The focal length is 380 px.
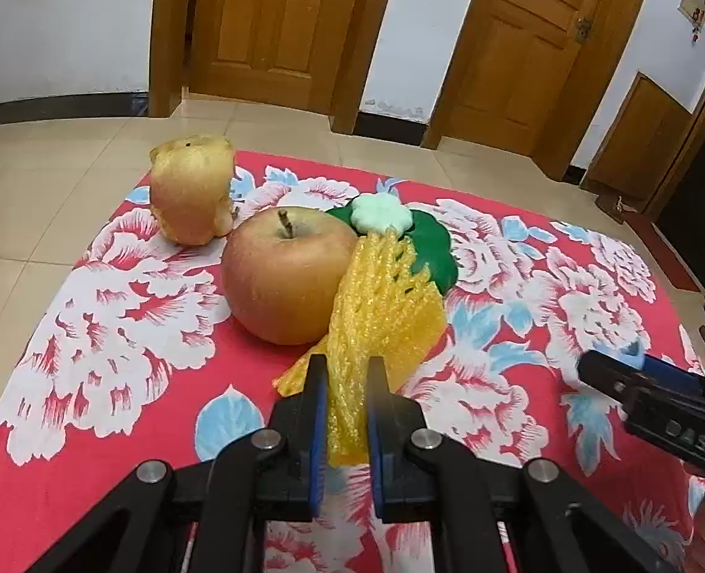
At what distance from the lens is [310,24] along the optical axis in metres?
1.46

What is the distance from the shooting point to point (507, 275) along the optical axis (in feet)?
0.92

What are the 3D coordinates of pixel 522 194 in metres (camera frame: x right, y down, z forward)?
(0.854, -0.456, 1.720)

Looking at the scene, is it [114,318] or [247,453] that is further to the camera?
[114,318]

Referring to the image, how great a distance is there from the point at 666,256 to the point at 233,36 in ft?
9.37

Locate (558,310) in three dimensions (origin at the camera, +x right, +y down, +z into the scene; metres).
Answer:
(0.159, 0.020, 0.261)

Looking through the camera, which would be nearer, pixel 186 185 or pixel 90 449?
pixel 90 449

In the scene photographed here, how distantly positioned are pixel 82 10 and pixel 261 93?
3.439 feet

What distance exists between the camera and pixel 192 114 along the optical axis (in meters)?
1.54

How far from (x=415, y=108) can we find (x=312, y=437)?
71.69 inches

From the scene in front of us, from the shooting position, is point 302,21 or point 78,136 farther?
point 302,21

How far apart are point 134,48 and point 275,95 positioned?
2.524 ft

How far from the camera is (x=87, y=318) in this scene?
171mm

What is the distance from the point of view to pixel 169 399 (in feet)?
0.51

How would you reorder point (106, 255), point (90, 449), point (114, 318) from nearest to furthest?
point (90, 449)
point (114, 318)
point (106, 255)

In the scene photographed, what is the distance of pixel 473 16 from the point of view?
1301 millimetres

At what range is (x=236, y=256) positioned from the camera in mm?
158

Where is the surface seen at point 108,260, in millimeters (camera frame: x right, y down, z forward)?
(-153, -15, 201)

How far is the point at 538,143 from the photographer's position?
6.824 ft

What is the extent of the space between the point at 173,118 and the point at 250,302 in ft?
5.68

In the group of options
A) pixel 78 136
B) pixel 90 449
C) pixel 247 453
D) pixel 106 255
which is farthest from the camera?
pixel 78 136

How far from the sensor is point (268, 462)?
0.231 feet

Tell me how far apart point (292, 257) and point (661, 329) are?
36.6 centimetres
